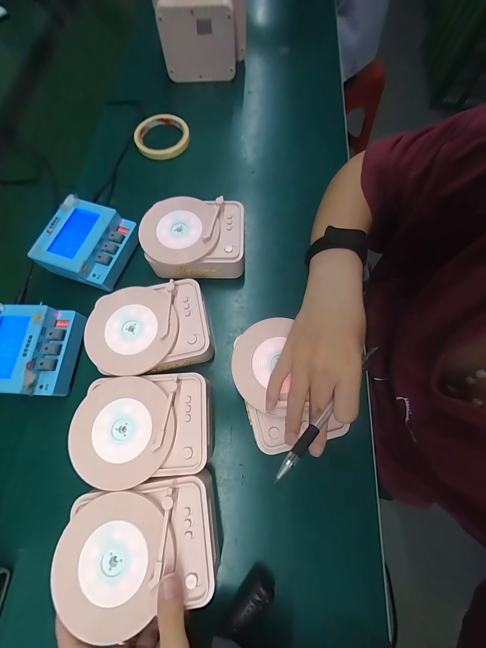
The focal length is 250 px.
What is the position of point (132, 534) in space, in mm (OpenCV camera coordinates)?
(-97, 184, 220)

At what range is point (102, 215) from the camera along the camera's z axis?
33.6 centimetres

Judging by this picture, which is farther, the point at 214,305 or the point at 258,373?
the point at 214,305

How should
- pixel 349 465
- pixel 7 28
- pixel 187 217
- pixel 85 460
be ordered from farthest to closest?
pixel 7 28, pixel 187 217, pixel 349 465, pixel 85 460

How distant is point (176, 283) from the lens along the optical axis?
30.2 cm

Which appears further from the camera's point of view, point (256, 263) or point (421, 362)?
point (256, 263)

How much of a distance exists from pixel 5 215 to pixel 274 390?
1.800ft

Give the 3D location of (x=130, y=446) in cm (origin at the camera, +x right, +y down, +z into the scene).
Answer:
(-10.8, 11.8, 24.1)

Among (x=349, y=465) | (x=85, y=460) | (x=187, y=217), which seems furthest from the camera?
(x=187, y=217)

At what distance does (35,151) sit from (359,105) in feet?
3.725

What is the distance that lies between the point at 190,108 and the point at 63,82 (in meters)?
0.610

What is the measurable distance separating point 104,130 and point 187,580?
2.125 ft

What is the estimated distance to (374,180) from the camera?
0.277 metres

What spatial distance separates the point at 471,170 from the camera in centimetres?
19.8

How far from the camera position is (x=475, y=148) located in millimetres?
194

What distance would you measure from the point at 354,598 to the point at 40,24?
133.7 cm

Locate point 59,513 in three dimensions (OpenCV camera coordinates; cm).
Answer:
(-24.6, 25.4, 33.7)

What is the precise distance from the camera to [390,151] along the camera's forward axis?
271mm

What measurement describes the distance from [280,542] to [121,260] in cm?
38.7

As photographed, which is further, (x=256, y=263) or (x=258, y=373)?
(x=256, y=263)

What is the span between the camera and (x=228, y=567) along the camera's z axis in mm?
250

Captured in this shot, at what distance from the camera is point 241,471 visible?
277 mm

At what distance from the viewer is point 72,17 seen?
683mm
